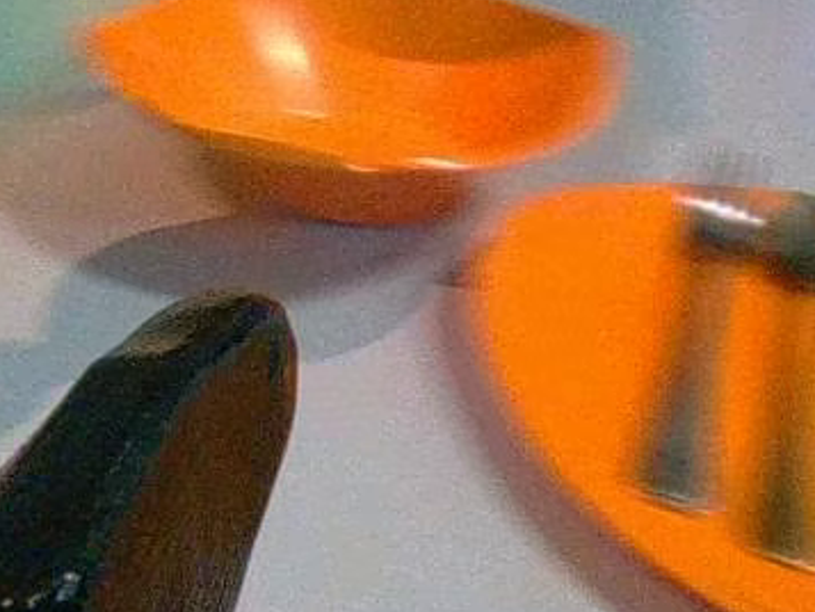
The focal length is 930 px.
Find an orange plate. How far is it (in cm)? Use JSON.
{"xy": [359, 83], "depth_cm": 41.4}
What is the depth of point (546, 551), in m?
0.23
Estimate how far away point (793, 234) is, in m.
0.35
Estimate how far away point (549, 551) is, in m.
0.23
